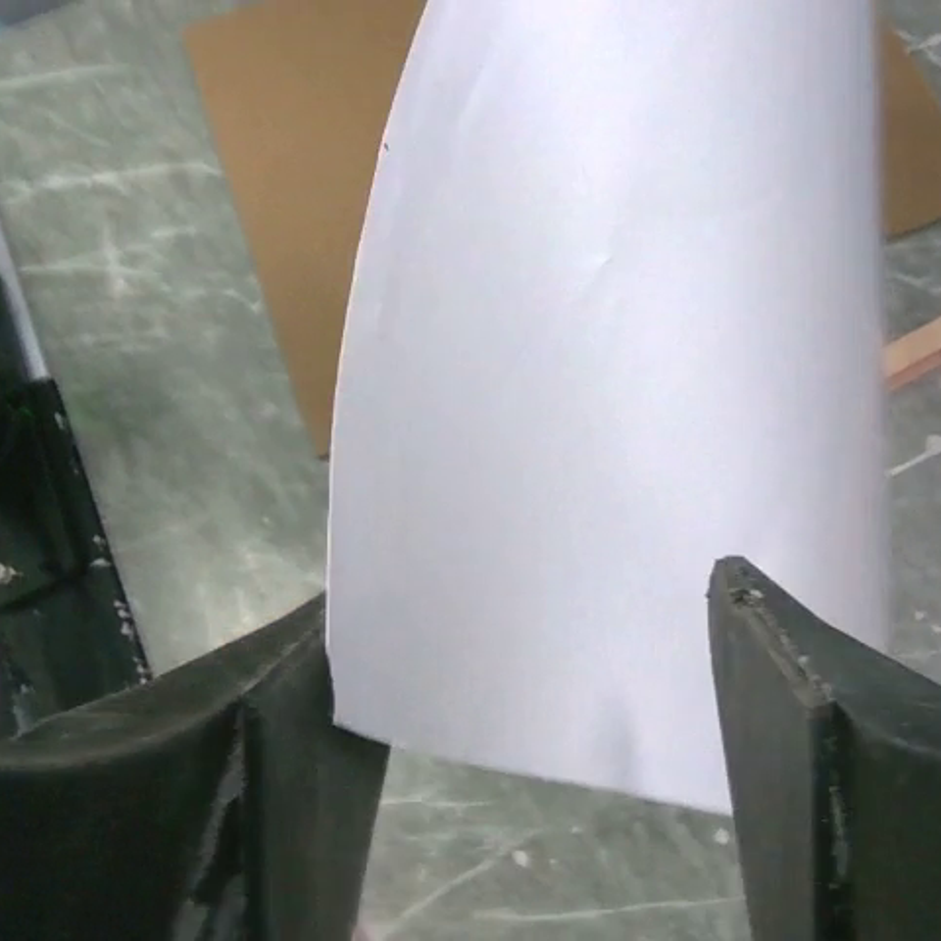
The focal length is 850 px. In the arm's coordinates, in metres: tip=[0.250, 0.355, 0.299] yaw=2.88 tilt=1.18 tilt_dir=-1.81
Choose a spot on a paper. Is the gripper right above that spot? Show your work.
Paper: pixel (610, 396)
Going straight down, the gripper lands at: (614, 677)
Gap right in the picture: about 0.008 m
Gap up in the picture: about 0.032 m
Picture right, in the arm's axes = (cos(yaw), sin(yaw)) = (cos(2.88), sin(2.88)) = (-0.966, 0.259)
Picture up, in the arm's axes = (-sin(yaw), cos(yaw)) = (-0.259, -0.966)
Move = gap right * picture right + gap up * picture up = 0.008 * (-0.966, 0.259) + 0.032 * (-0.259, -0.966) = (-0.016, -0.029) m
New position = tip + move = (0.250, 0.355) + (-0.016, -0.029) = (0.234, 0.326) m
Length of the move = sqrt((-0.016)^2 + (-0.029)^2) = 0.033 m
Lined up (within 0.02 m)? 0.033 >= 0.02, so no
